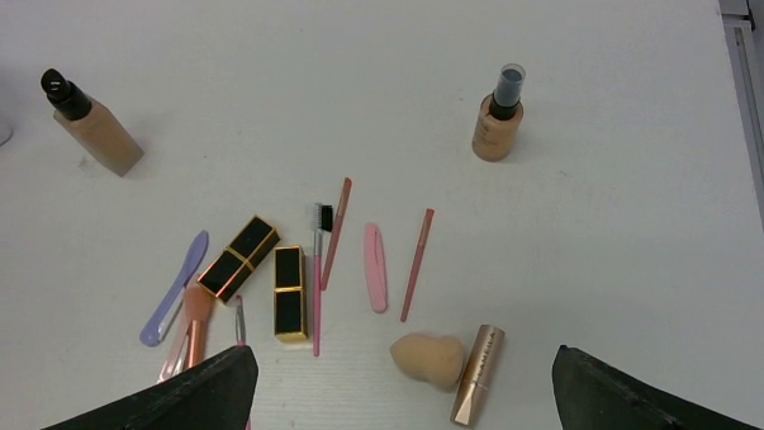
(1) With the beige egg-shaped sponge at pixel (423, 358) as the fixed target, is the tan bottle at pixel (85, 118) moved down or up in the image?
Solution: Down.
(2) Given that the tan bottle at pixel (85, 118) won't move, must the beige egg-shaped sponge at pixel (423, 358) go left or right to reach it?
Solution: Left.
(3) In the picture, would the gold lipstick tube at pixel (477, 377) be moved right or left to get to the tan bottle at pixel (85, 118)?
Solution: Left.
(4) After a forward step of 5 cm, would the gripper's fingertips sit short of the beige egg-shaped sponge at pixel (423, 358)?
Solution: Yes.
